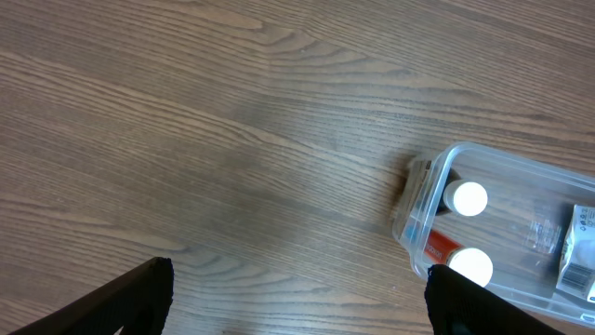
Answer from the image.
the surface at (331, 174) depth: 36.8 centimeters
the surface at (174, 70) depth: 35.6 centimeters
the surface at (579, 153) depth: 37.7 centimeters
the surface at (551, 245) depth: 38.1 centimeters
the surface at (328, 281) depth: 37.3 centimeters
